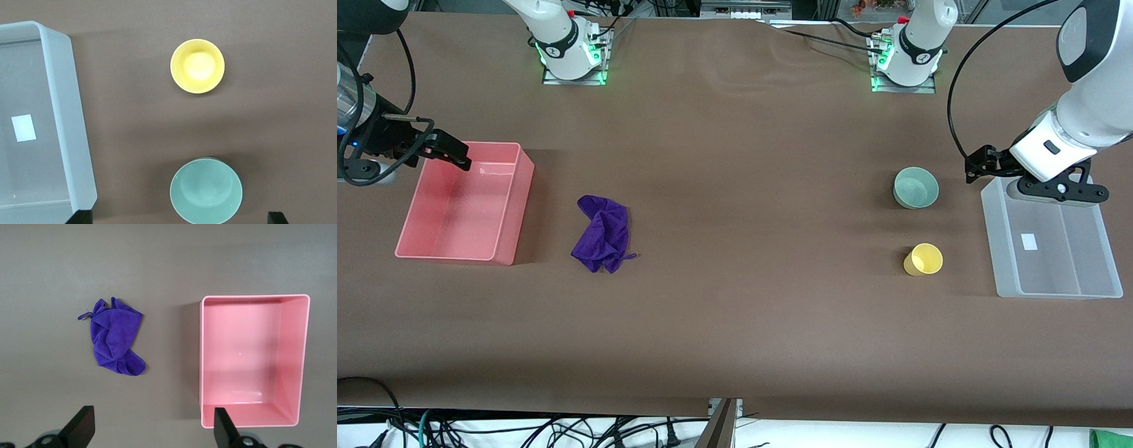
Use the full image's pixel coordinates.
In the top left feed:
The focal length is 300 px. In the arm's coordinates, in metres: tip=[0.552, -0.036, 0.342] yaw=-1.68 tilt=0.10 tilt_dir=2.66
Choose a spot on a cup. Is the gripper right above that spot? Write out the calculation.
Cup: pixel (198, 65)
Going straight down, the gripper lands at: (201, 104)
Error right in the image ≈ -0.005 m
Error up in the image ≈ 0.066 m
Image right, in the arm's axes = (cos(yaw), sin(yaw)) = (cos(-1.68), sin(-1.68)) = (-0.109, -0.994)
Image up, in the arm's axes = (-sin(yaw), cos(yaw)) = (0.994, -0.109)
Move = error right × image right + error up × image up = -0.005 × (-0.109, -0.994) + 0.066 × (0.994, -0.109) = (0.066, -0.002) m
Target = tip + move = (0.552, -0.036) + (0.066, -0.002) = (0.618, -0.038) m
Distance to move = √(0.066² + (-0.002)²) = 0.066 m
Lined up (within 0.02 m)? 0.066 ≥ 0.02, so no
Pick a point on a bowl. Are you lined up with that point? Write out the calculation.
Bowl: pixel (205, 191)
Going straight down, the gripper lands at: (201, 104)
Error right in the image ≈ 0.006 m
Error up in the image ≈ -0.160 m
Image right, in the arm's axes = (cos(yaw), sin(yaw)) = (cos(-1.68), sin(-1.68)) = (-0.109, -0.994)
Image up, in the arm's axes = (-sin(yaw), cos(yaw)) = (0.994, -0.109)
Move = error right × image right + error up × image up = 0.006 × (-0.109, -0.994) + (-0.160) × (0.994, -0.109) = (-0.160, 0.011) m
Target = tip + move = (0.552, -0.036) + (-0.160, 0.011) = (0.392, -0.025) m
Distance to move = √((-0.160)² + 0.011²) = 0.160 m
Lined up (within 0.02 m)? 0.160 ≥ 0.02, so no
